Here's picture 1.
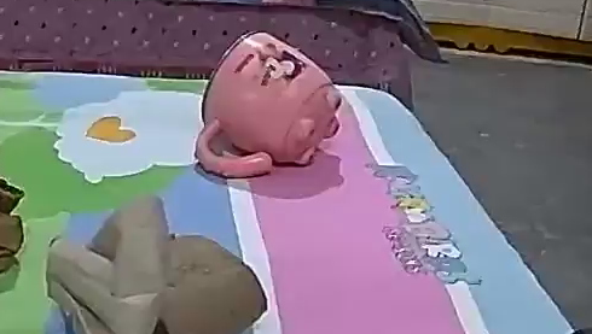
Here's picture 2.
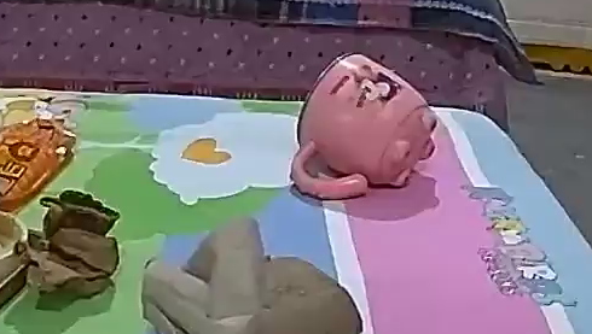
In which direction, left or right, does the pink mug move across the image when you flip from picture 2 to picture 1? left
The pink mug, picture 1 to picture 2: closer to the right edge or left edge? right edge
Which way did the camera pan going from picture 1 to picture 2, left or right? left
